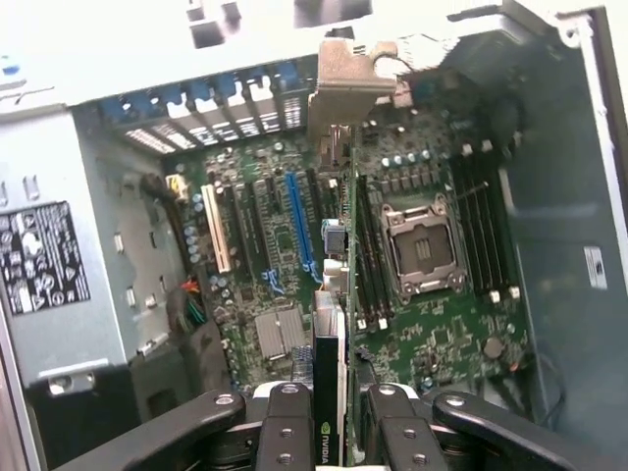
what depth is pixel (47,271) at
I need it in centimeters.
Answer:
The estimated depth of pixel (47,271) from the camera is 23.9 cm.
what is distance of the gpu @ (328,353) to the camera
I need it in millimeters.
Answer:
From the lens, the gpu @ (328,353) is about 125 mm away.
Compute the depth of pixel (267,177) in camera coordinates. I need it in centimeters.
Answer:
Relative to the camera, pixel (267,177) sits at a depth of 38.6 cm.
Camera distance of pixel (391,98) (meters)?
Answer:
The estimated depth of pixel (391,98) from the camera is 0.359 m.
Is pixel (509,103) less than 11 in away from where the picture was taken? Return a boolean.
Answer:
false
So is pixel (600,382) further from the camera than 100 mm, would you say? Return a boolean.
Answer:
true
